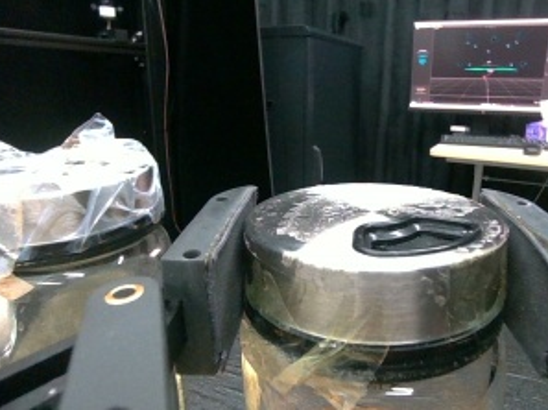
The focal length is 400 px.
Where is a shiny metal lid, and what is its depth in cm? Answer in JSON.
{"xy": [377, 272], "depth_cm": 6.6}
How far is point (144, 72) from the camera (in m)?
1.350
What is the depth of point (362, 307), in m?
0.066
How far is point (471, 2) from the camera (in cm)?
176.7
